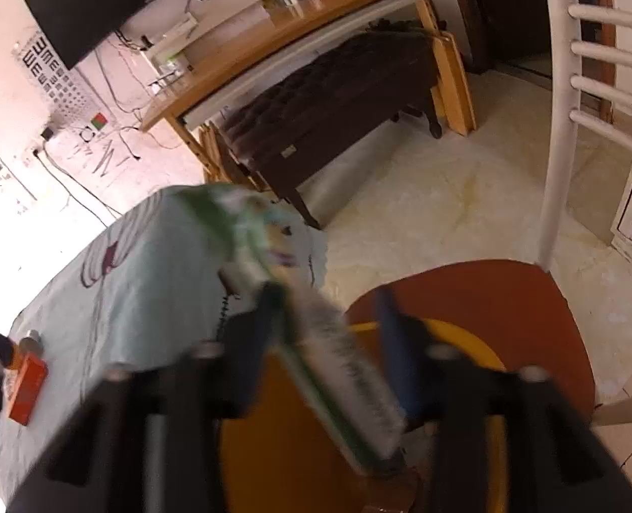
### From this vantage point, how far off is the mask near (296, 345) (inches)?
Mask not visible

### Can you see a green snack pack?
Yes

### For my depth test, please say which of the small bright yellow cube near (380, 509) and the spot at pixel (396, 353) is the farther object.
Not found

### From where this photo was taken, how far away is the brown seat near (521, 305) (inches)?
~15in

